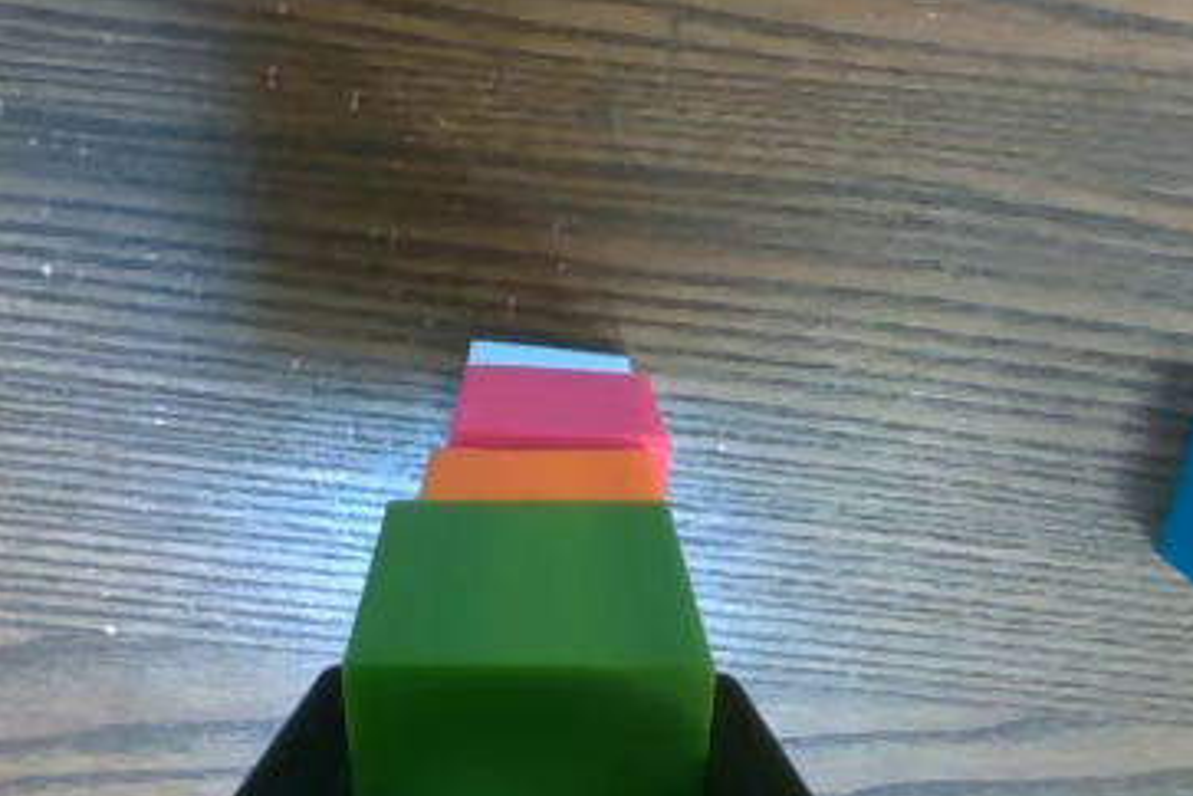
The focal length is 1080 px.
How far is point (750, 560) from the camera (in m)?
0.19
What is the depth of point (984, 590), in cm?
18.9
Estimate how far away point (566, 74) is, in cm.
16.2
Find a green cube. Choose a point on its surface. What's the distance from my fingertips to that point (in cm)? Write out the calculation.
Where the fingertips would meet: pixel (525, 725), depth ≈ 9.8 cm
Green cube: pixel (530, 675), depth ≈ 8.2 cm
Ahead = object depth - fingertip depth = 8.2 - 9.8 = -1.6 cm
Right of the fingertips ≈ 0.0 cm
Down from the fingertips ≈ -0.8 cm
Total distance = sqrt(ahead^2 + right^2 + down^2) = sqrt((-1.6)^2 + 0.0^2 + (-0.8)^2) = 1.8 cm
